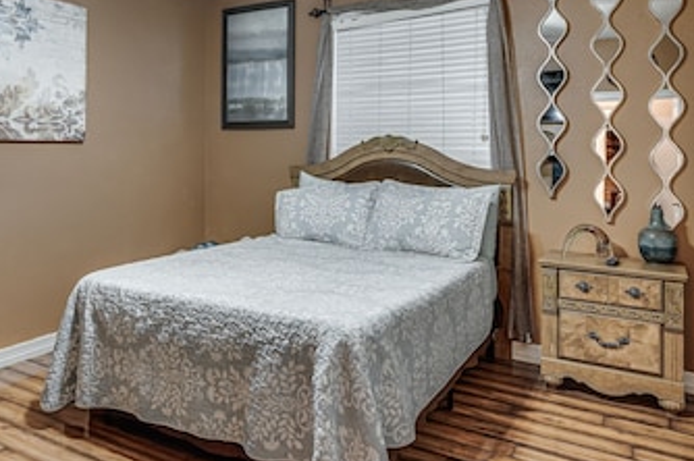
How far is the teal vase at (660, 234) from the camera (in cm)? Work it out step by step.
Opposite edges: (658, 204), (658, 264)
Real span ~ 31.5 cm
Apparent span = 264 - 204 = 60 px
Focal length ~ 610 px
Depth = focal length * real span / apparent span = 610 * 31.5 / 60 = 320.2 cm
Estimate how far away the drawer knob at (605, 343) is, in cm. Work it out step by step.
Opposite edges: (586, 336), (630, 342)
Real span ~ 22.3 cm
Apparent span = sqrt((630 - 586)**2 + (342 - 336)**2) = 44 px
Depth = focal length * real span / apparent span = 610 * 22.3 / 44 = 309.2 cm
